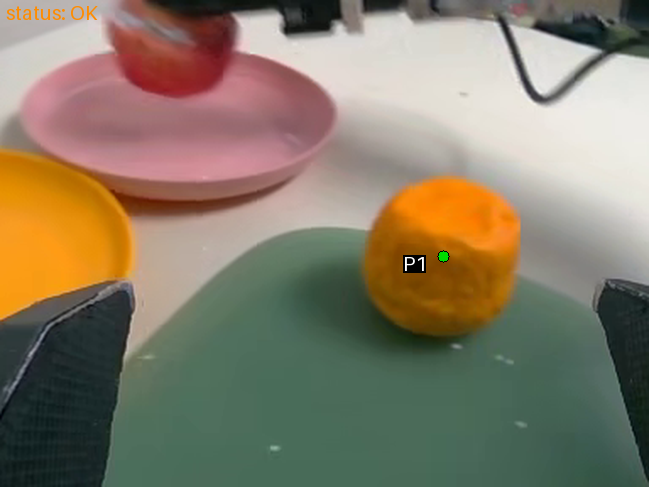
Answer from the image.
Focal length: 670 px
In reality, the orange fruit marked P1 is 62 millimetres wide.
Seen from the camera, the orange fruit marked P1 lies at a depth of 258 millimetres.
